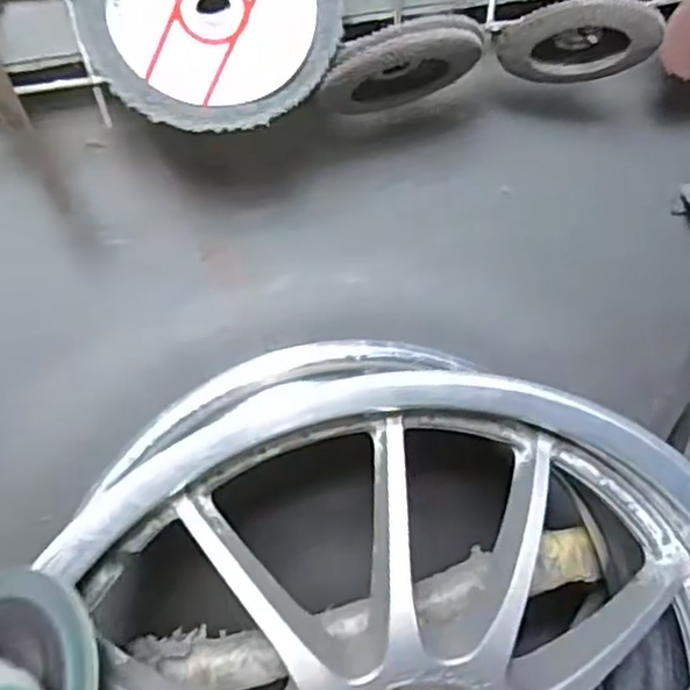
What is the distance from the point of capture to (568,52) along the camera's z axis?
435 millimetres

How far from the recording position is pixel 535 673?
452 mm

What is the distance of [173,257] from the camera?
1.898ft

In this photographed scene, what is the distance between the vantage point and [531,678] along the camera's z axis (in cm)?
44.9

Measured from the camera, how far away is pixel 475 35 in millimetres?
378

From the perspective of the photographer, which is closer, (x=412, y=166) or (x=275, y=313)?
(x=412, y=166)

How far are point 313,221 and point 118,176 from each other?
0.500ft

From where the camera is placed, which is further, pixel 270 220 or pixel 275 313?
pixel 275 313

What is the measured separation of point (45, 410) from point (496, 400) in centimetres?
44.4

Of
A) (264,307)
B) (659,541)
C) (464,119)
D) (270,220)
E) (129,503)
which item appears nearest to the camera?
(129,503)

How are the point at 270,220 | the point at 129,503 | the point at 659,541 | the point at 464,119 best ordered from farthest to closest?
the point at 270,220, the point at 464,119, the point at 659,541, the point at 129,503

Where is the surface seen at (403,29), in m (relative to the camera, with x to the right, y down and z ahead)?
(0.029, -0.157, 0.364)

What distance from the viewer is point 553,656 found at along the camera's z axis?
456 millimetres

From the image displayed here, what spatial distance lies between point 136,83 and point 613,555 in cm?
46.8

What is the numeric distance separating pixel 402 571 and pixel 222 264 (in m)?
0.30

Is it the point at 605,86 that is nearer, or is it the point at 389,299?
the point at 605,86

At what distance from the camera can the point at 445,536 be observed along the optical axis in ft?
2.73

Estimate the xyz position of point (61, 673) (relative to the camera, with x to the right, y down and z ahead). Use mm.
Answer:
(-115, 133, 331)

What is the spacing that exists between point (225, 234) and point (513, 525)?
11.97 inches

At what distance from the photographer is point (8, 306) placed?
23.75 inches

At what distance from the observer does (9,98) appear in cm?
37.2

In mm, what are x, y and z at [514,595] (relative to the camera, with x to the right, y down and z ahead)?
(93, 136, 418)

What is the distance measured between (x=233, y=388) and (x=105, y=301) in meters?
0.12
